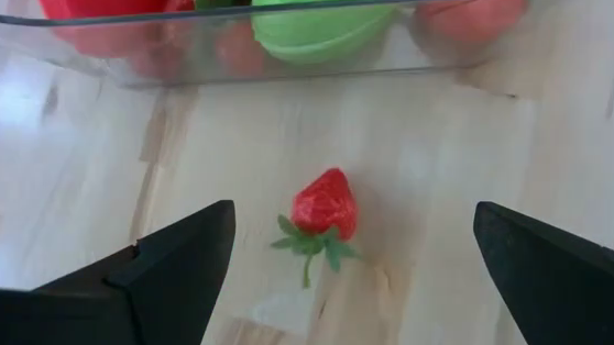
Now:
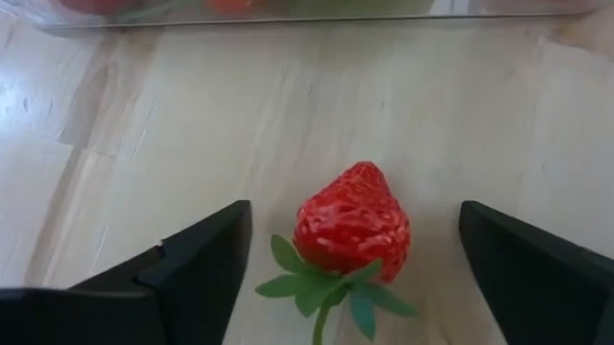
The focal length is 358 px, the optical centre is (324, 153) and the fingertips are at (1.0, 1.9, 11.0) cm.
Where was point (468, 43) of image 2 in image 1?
[401, 87]
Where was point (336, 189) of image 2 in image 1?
[314, 187]
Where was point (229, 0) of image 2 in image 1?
[243, 68]
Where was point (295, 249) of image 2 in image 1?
[292, 222]
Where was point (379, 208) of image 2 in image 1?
[337, 197]
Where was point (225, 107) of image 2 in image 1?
[245, 133]
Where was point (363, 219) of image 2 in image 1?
[328, 204]
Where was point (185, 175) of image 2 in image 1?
[221, 178]
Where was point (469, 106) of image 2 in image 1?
[402, 127]
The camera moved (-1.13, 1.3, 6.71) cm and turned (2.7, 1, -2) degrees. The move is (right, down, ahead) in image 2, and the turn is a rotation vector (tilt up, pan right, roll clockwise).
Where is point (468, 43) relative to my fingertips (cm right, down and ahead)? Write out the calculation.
In image 1: (401, 87)
Lens distortion: small
Without the rotation = (401, 87) rotated by (-2.7, -1, 2) degrees = (396, 107)
Disparity in x = 396 - 468 = -72 px
Pixels from centre = 396 - 324 = 72 px
Depth = (focal length * move right - pixels from centre * move ahead) / disparity = (358 * (-1.13) - 72 * 6.71) / (-72) = (-404.54 - 483.12) / (-72) = -887.66 / (-72) = 12.3 cm
Right of the camera = (x - centre x) * depth / focal length = (468 - 324) * 12.3 / 358 = 4.9 cm
Down from the camera = (y - centre y) * depth / focal length = (43 - 153) * 12.3 / 358 = -3.8 cm
Offset = (right, down, depth) - fingertips = (4.9, -3.8, 12.3) - (1.0, 1.9, 11.0) = (3.9, -5.7, 1.3) cm
Would the fingertips close on that exact spot? no
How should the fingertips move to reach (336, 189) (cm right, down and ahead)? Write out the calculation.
In image 1: (314, 187)
Lens distortion: small
Without the rotation = (314, 187) rotated by (-2.7, -1, 2) degrees = (306, 204)
Disparity in x = 306 - 336 = -30 px
Pixels from centre = 306 - 324 = -18 px
Depth = (focal length * move right - pixels from centre * move ahead) / disparity = (358 * (-1.13) - (-18) * 6.71) / (-30) = (-404.54 - (-120.78)) / (-30) = -283.76 / (-30) = 9.5 cm
Right of the camera = (x - centre x) * depth / focal length = (336 - 324) * 9.5 / 358 = 0.3 cm
Down from the camera = (y - centre y) * depth / focal length = (189 - 153) * 9.5 / 358 = 1.0 cm
Offset = (right, down, depth) - fingertips = (0.3, 1.0, 9.5) - (1.0, 1.9, 11.0) = (-0.7, -0.9, -1.5) cm
Would the fingertips close on that exact spot? maybe
